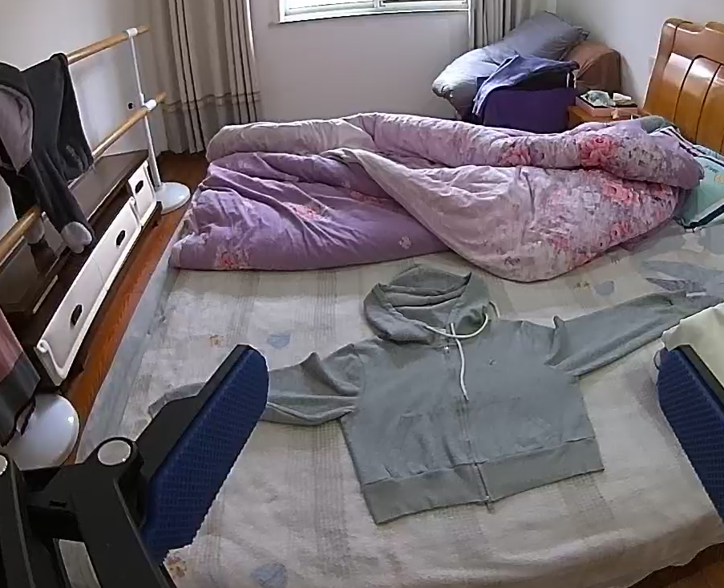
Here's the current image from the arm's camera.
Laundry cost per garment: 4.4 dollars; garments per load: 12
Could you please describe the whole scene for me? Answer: This is a bedroom with a large bed, where a hooded top is laid out flat and a floral quilt is bunched up behind it. A low cabinet and rails with clothes hung on them stand along the left wall, and there is a window with curtains at the back. Two dark blue gripper pads reach in from the lower edges.
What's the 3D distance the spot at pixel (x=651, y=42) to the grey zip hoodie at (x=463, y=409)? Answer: 89.8 in
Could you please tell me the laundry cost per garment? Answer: 4.4 dollars
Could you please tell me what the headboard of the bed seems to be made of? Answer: Polished wood
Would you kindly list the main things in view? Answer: Bed, hoodie, floral quilt, curtains, window, low drawers, rails, gripper jaws
